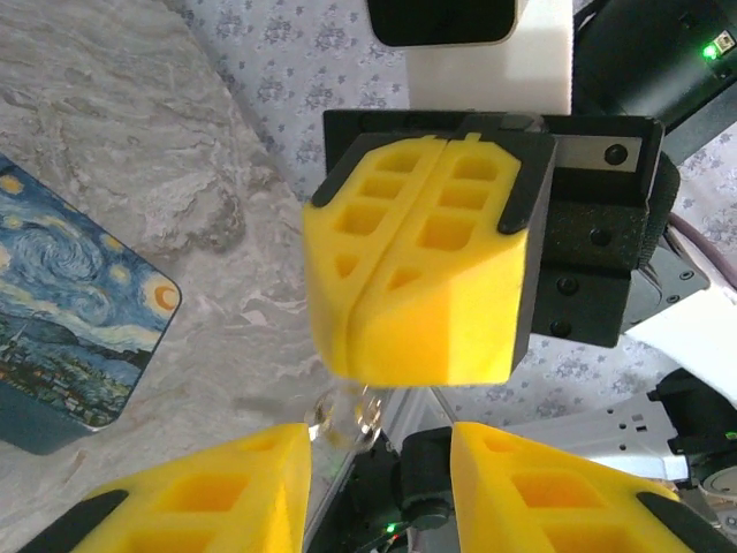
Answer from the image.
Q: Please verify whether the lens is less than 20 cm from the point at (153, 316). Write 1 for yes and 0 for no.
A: 0
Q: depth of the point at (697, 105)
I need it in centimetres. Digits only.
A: 17.8
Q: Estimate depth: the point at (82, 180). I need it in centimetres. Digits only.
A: 41.8
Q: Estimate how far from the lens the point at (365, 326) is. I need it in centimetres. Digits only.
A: 7.8
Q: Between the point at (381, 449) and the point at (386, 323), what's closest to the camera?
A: point at (386, 323)
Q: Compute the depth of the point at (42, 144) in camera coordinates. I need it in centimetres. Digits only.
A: 40.1
